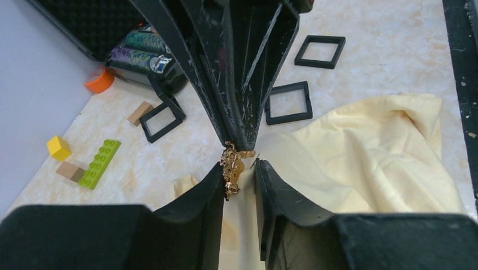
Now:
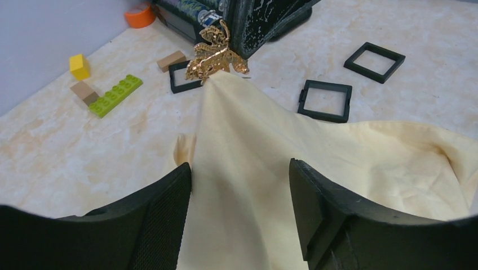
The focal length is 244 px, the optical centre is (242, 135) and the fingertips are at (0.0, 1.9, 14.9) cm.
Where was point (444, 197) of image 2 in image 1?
[417, 155]
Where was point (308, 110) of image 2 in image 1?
[276, 117]
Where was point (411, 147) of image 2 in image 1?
[378, 119]
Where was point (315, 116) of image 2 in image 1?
[283, 120]
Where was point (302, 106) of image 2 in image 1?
[269, 115]
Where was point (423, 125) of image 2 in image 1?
[380, 98]
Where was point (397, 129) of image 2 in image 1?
[360, 107]
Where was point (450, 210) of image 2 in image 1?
[425, 166]
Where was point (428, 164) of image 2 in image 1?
[397, 128]
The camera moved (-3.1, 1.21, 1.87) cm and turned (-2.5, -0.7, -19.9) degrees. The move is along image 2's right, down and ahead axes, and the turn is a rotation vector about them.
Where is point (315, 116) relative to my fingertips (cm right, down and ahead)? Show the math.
Match in image 1: (283, 120)
Lens distortion: small
Without the rotation = (283, 120) rotated by (2.5, 0.7, 19.9) degrees = (291, 125)
Parallax in x = 291 - 315 = -24 px
Pixels from centre = 291 - 242 = 49 px
Depth = (focal length * move right - pixels from centre * move ahead) / parallax = (244 * (-3.1) - 49 * 1.87) / (-24) = (-756.4 - 91.63) / (-24) = -848.03 / (-24) = 35.3 cm
Right of the camera = (x - centre x) * depth / focal length = (315 - 242) * 35.3 / 244 = 10.6 cm
Down from the camera = (y - centre y) * depth / focal length = (116 - 135) * 35.3 / 244 = -2.7 cm
Offset = (right, down, depth) - fingertips = (10.6, -2.7, 35.3) - (0.0, 1.9, 14.9) = (10.6, -4.6, 20.4) cm
Between the fingers? no
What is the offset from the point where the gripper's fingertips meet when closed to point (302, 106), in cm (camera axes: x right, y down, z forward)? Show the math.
Match in image 1: (269, 115)
Lens distortion: small
Without the rotation = (269, 115) rotated by (2.5, 0.7, 19.9) degrees = (279, 115)
Parallax in x = 279 - 302 = -23 px
Pixels from centre = 279 - 242 = 37 px
Depth = (focal length * move right - pixels from centre * move ahead) / parallax = (244 * (-3.1) - 37 * 1.87) / (-23) = (-756.4 - 69.19) / (-23) = -825.59 / (-23) = 35.9 cm
Right of the camera = (x - centre x) * depth / focal length = (302 - 242) * 35.9 / 244 = 8.8 cm
Down from the camera = (y - centre y) * depth / focal length = (106 - 135) * 35.9 / 244 = -4.3 cm
Offset = (right, down, depth) - fingertips = (8.8, -4.3, 35.9) - (0.0, 1.9, 14.9) = (8.8, -6.2, 21.0) cm
Between the fingers? no
